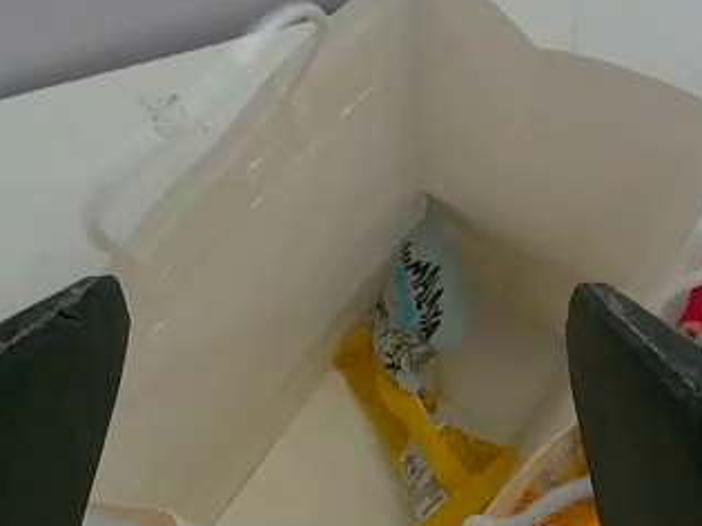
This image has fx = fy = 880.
distance camera to the spot at pixel (43, 333) = 4.7 in
the spot at pixel (549, 114) camera depth = 12.0 in
distance the spot at pixel (43, 333) to the spot at pixel (691, 359) = 3.3 in
sensor-to-spot at pixel (500, 181) distance = 14.8 in
depth at the spot at pixel (691, 359) = 4.1 in
how much farther the spot at pixel (426, 475) is than the spot at pixel (163, 342) = 6.2 in
the spot at pixel (295, 362) camera range = 17.8 in
